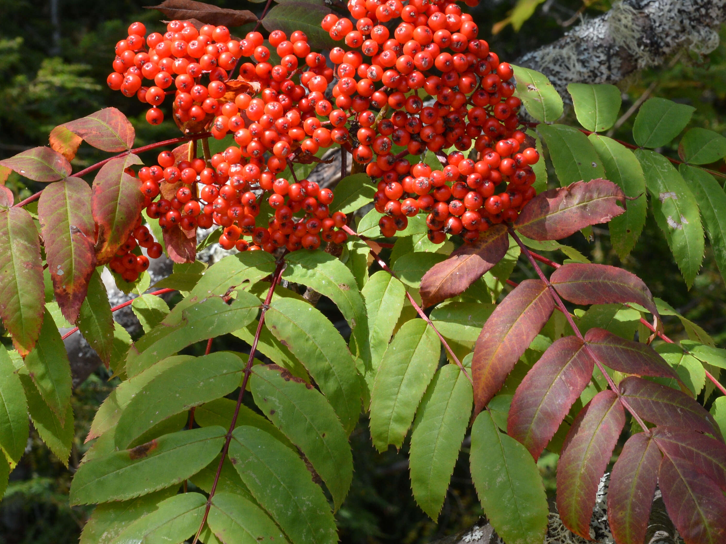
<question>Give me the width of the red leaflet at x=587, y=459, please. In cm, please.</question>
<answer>My estimate is 1.9 cm.</answer>
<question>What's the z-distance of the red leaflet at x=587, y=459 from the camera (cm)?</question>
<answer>39.7 cm.</answer>
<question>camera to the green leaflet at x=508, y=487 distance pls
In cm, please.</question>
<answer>The camera is 41.1 cm from the green leaflet at x=508, y=487.</answer>
